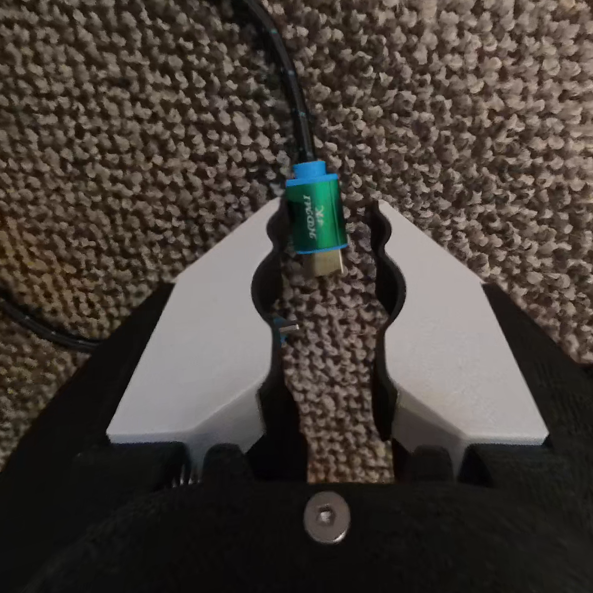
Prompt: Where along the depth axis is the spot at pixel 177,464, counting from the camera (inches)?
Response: 2.7 in

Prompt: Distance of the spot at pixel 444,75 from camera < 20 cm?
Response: yes

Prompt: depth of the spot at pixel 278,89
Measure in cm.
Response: 13.7 cm

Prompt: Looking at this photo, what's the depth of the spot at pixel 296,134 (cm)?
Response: 14.0 cm

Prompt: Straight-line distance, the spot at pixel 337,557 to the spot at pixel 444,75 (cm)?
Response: 13.8 cm

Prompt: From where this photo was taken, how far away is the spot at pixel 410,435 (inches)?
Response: 2.9 in

